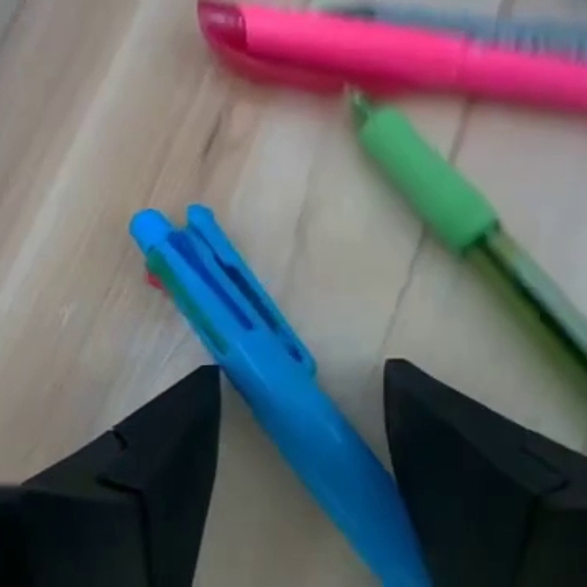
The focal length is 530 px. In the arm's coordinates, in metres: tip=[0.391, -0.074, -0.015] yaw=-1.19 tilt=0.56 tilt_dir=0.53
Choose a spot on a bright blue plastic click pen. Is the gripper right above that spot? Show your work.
Bright blue plastic click pen: pixel (269, 367)
Where the gripper would land: (305, 391)
Offset right in the picture ≈ -0.006 m
Offset up in the picture ≈ 0.004 m
Picture right, in the arm's axes = (cos(yaw), sin(yaw)) = (cos(-1.19), sin(-1.19)) = (0.372, -0.928)
Picture up, in the arm's axes = (-sin(yaw), cos(yaw)) = (0.928, 0.372)
Move = offset right * picture right + offset up * picture up = -0.006 * (0.372, -0.928) + 0.004 * (0.928, 0.372) = (0.001, 0.007) m
Target = tip + move = (0.391, -0.074) + (0.001, 0.007) = (0.392, -0.067) m
Distance to move = sqrt(0.001^2 + 0.007^2) = 0.007 m
Lined up (within 0.02 m)? 0.007 < 0.02, so yes
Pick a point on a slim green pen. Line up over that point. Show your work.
Slim green pen: pixel (498, 268)
Where the gripper would land: (305, 391)
Offset right in the picture ≈ 0.037 m
Offset up in the picture ≈ 0.022 m
Picture right, in the arm's axes = (cos(yaw), sin(yaw)) = (cos(-1.19), sin(-1.19)) = (0.372, -0.928)
Picture up, in the arm's axes = (-sin(yaw), cos(yaw)) = (0.928, 0.372)
Move = offset right * picture right + offset up * picture up = 0.037 * (0.372, -0.928) + 0.022 * (0.928, 0.372) = (0.034, -0.026) m
Target = tip + move = (0.391, -0.074) + (0.034, -0.026) = (0.425, -0.100) m
Distance to move = sqrt(0.034^2 + (-0.026)^2) = 0.043 m
Lined up already (within 0.02 m)? 0.043 >= 0.02, so no
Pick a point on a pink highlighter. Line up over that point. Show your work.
Pink highlighter: pixel (481, 74)
Where the gripper would land: (305, 391)
Offset right in the picture ≈ 0.036 m
Offset up in the picture ≈ 0.061 m
Picture right, in the arm's axes = (cos(yaw), sin(yaw)) = (cos(-1.19), sin(-1.19)) = (0.372, -0.928)
Picture up, in the arm's axes = (-sin(yaw), cos(yaw)) = (0.928, 0.372)
Move = offset right * picture right + offset up * picture up = 0.036 * (0.372, -0.928) + 0.061 * (0.928, 0.372) = (0.070, -0.011) m
Target = tip + move = (0.391, -0.074) + (0.070, -0.011) = (0.461, -0.085) m
Distance to move = sqrt(0.070^2 + (-0.011)^2) = 0.071 m
Lined up already (within 0.02 m)? 0.071 >= 0.02, so no
